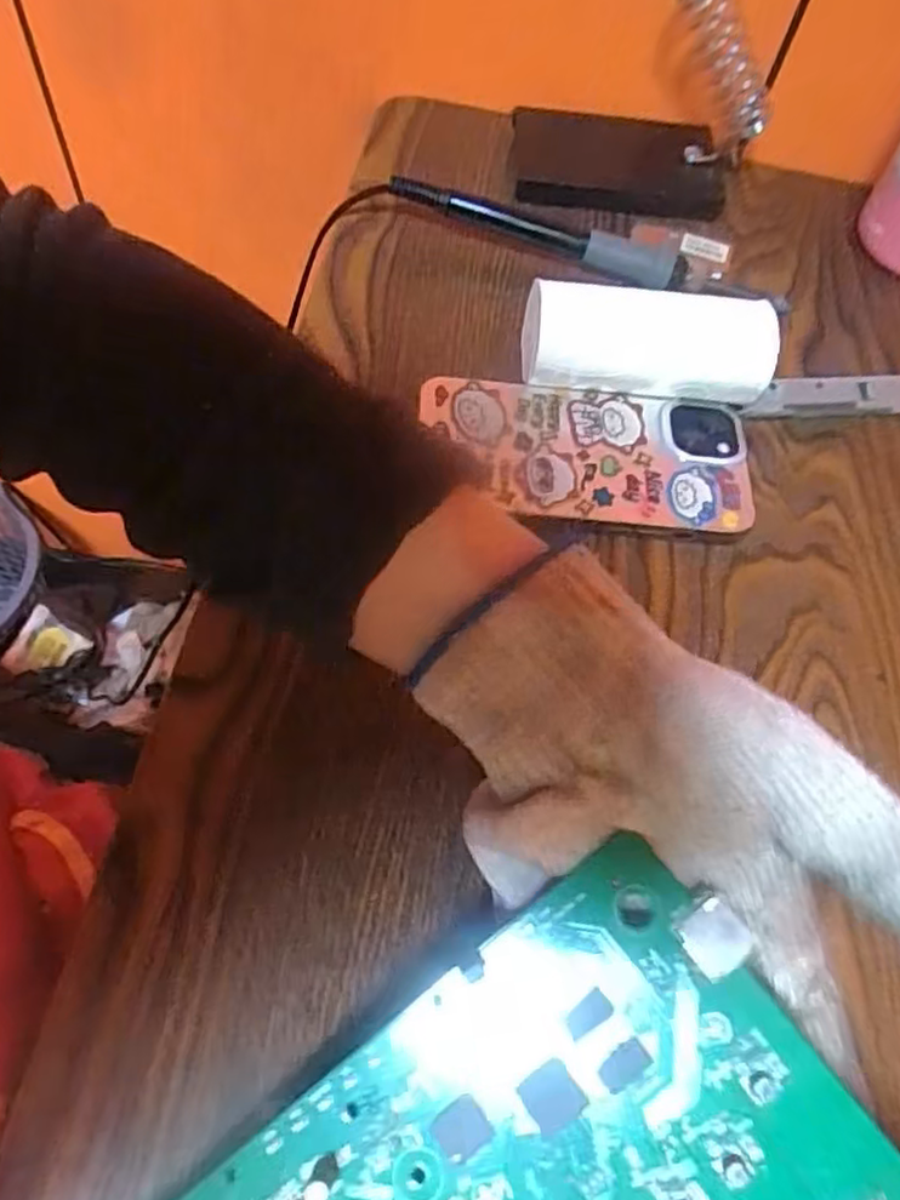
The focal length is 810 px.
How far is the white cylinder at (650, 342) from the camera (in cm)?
34.9
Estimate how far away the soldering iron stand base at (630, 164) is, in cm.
42.7
